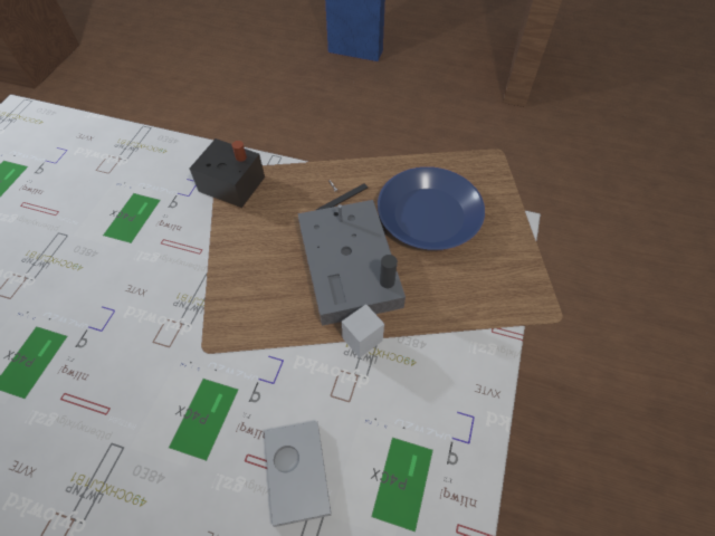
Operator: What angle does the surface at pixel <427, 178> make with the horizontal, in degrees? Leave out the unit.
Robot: 39
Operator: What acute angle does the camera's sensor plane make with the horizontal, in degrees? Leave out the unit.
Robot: 33
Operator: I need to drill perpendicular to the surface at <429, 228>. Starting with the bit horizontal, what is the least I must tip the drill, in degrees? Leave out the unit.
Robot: 90
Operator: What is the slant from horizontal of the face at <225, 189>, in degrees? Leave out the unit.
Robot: 90
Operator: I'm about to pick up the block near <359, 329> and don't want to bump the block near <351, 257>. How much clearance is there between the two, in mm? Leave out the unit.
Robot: 10
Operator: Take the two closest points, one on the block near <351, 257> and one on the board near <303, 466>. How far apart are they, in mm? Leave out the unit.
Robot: 163
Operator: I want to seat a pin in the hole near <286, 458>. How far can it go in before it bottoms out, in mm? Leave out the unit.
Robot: 14
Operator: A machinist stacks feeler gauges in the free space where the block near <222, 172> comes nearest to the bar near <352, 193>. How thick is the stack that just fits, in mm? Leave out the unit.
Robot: 134
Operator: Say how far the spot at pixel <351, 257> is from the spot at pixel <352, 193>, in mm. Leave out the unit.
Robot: 179
